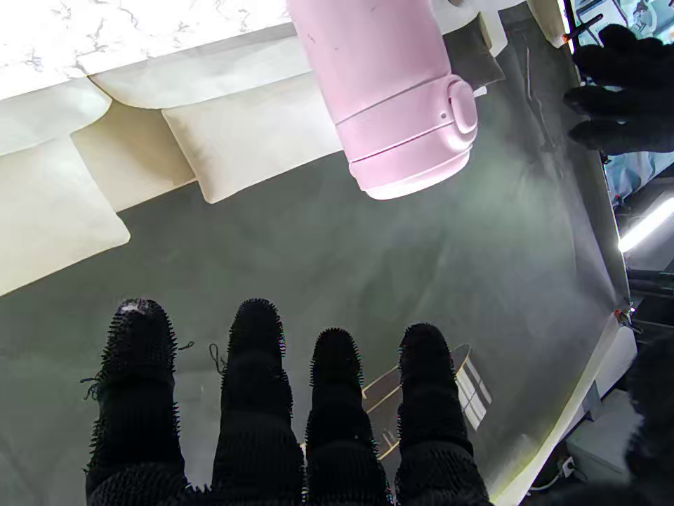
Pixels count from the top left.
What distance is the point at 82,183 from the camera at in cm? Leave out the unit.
49
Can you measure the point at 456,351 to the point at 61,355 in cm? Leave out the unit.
72
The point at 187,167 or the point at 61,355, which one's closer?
point at 61,355
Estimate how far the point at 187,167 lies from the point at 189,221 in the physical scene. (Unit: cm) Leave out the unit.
8
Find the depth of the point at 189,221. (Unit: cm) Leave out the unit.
57
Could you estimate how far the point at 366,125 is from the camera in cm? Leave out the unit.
19
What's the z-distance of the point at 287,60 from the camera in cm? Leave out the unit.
64
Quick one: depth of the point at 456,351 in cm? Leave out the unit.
85
